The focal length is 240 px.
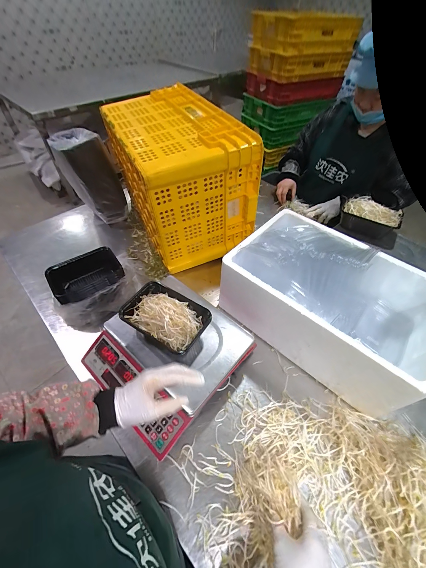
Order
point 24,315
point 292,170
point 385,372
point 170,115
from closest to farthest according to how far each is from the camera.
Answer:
point 385,372 → point 170,115 → point 292,170 → point 24,315

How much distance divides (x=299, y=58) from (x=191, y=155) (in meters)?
1.462

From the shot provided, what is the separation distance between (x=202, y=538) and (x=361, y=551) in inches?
10.96

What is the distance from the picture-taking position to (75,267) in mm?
705

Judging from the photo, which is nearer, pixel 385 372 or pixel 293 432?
pixel 385 372

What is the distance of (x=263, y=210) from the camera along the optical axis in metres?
1.059

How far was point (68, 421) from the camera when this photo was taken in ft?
1.109

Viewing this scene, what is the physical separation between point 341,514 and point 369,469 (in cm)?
9.5

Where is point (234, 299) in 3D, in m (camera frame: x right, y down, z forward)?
(0.059, 0.044, 0.675)

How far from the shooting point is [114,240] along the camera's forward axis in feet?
3.169

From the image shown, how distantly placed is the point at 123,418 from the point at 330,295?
54.8 cm

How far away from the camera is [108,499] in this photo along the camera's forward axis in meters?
0.284

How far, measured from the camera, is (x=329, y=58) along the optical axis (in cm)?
153.0

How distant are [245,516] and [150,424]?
0.239 metres

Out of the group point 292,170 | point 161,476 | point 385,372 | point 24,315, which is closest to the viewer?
point 385,372

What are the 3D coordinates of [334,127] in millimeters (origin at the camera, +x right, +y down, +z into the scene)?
(489, -629, 979)

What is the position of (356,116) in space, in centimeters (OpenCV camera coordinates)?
(52.2, -60.7, 88.0)

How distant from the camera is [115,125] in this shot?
0.702 m

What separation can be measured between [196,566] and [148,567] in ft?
0.814

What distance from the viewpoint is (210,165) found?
1.952ft

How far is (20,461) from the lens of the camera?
0.242 metres

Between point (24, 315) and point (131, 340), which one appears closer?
point (131, 340)
